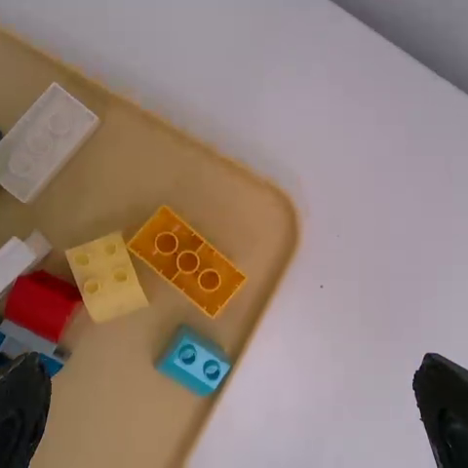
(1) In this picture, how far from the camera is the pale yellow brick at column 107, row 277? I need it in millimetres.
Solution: It's about 213 millimetres away.
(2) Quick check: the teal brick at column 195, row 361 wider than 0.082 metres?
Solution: No
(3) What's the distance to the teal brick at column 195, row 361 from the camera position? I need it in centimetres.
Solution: Its depth is about 21.0 centimetres.
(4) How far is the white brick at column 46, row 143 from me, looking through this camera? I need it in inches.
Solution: It's about 8.6 inches away.
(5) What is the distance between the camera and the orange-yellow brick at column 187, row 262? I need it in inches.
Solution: About 8.7 inches from the camera.
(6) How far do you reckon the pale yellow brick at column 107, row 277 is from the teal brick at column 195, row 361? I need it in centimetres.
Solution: approx 6.8 centimetres
